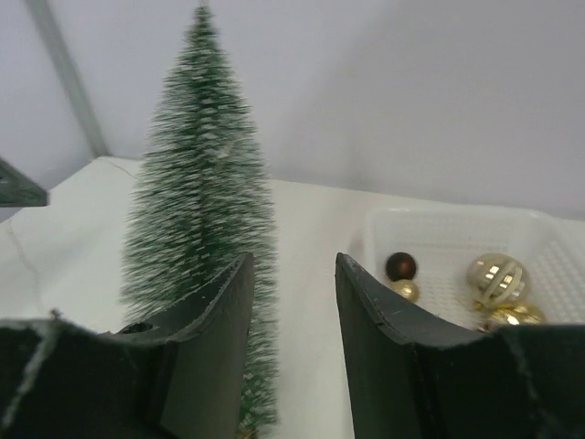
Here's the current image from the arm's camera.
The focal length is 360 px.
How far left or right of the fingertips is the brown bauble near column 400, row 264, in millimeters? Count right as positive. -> +148
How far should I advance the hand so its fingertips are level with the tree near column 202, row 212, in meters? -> 0.066
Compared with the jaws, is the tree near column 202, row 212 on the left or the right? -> left
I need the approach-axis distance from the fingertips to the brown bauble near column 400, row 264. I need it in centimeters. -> 19.0
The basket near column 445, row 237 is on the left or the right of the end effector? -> right
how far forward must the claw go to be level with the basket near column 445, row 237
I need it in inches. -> 9.1
